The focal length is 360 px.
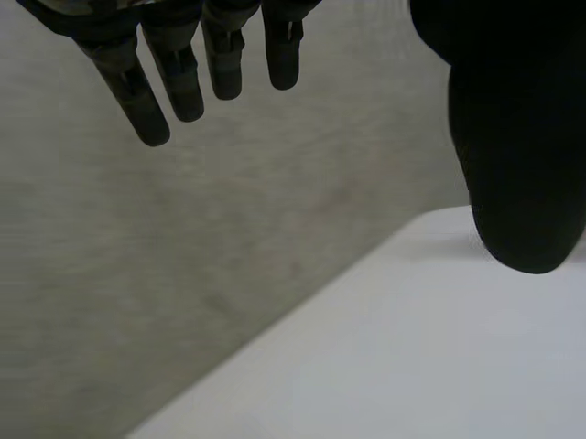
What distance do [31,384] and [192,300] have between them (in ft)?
0.817

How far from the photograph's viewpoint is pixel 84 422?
1.744ft

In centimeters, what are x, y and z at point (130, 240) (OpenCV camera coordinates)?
(-26.7, 3.0, 58.5)

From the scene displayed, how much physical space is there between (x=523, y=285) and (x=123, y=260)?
59.0cm

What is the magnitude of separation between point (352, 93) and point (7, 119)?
68.8cm

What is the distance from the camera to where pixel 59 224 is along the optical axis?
53.5 centimetres

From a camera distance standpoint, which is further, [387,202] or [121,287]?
[387,202]

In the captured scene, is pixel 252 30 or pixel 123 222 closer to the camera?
pixel 123 222

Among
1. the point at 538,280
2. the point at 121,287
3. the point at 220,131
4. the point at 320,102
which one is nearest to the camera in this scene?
the point at 538,280

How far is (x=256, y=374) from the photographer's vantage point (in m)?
0.559

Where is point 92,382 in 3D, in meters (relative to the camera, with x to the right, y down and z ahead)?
(-0.306, 0.244, 0.540)

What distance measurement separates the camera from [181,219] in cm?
63.3

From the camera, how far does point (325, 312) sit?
665 mm

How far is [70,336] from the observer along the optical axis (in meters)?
0.530

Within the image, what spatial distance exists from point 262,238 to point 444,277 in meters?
0.341

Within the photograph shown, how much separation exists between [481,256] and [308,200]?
353 millimetres

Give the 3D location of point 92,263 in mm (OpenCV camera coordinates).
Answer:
(-312, 64, 553)

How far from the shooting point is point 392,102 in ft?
3.138

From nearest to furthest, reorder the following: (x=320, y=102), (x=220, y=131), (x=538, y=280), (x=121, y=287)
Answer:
(x=538, y=280) < (x=121, y=287) < (x=220, y=131) < (x=320, y=102)

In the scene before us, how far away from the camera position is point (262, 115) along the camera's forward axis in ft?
2.425

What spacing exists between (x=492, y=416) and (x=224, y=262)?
0.477 meters

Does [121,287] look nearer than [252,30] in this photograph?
Yes

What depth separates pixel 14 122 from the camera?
514mm
